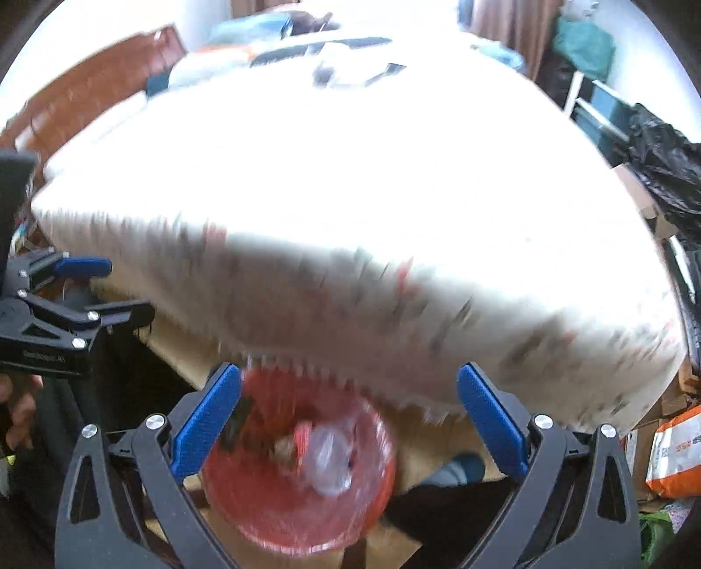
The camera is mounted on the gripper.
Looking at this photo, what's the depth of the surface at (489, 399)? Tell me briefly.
Roughly 3.2 inches from the viewpoint.

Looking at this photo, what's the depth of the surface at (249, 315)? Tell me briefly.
Roughly 10.7 inches from the viewpoint.

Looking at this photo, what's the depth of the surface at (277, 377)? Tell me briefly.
Roughly 16.2 inches from the viewpoint.

